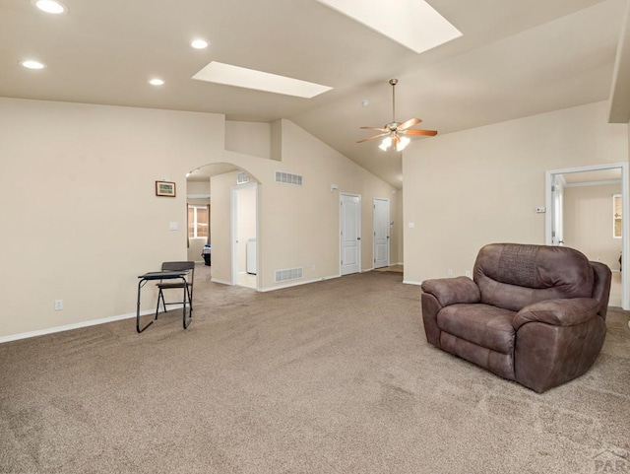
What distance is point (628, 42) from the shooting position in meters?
2.37

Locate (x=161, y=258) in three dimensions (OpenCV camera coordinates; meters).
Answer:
(-2.23, 0.32, 4.75)

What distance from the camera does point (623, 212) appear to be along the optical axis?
14.8 feet

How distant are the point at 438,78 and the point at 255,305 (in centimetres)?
427

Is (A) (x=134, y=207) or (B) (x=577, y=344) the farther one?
(A) (x=134, y=207)

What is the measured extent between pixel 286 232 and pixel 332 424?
4.76 meters

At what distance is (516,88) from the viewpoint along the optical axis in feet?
14.9

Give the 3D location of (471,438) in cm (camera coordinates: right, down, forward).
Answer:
(90, 116, 188)

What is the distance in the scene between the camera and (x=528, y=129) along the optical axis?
5277 millimetres

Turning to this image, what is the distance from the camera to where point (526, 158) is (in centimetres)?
533

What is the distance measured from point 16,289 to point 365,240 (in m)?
6.97

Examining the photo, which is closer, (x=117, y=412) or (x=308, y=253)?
(x=117, y=412)

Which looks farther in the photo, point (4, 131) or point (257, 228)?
point (257, 228)

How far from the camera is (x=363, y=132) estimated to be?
6492 mm

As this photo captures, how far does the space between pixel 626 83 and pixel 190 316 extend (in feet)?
17.9

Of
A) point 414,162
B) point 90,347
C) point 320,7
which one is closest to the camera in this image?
point 320,7

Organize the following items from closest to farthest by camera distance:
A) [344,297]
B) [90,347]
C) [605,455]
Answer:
[605,455] < [90,347] < [344,297]

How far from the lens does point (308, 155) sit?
274 inches

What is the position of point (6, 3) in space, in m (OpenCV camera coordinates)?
(-2.12, -1.60, 2.24)

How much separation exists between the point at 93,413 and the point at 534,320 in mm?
3141

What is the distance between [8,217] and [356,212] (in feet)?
21.6

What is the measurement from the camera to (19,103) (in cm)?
373

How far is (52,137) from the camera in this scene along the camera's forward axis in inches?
153
